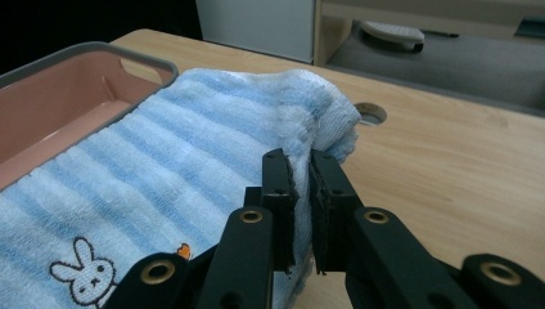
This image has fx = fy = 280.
From where this photo was taken, how far away is the point at (323, 255)?
7.9 cm
I want to know how far the point at (71, 32) is from the camera.
125.1 cm
Tell me how far it is between the point at (477, 231) and the point at (138, 90).
42.1 cm
Which is closer: the point at (138, 90), the point at (510, 195)?
The point at (510, 195)
At what distance from the camera does the point at (477, 231) appear?
24.6 cm
Compute the depth of the point at (311, 25) in camera coordinates.
138.1 cm
Find the distance between the point at (478, 34) and the camera.
109.4 cm
Could you tell me how far apart the point at (478, 34) and the point at (510, 195) really are?
113.3 cm
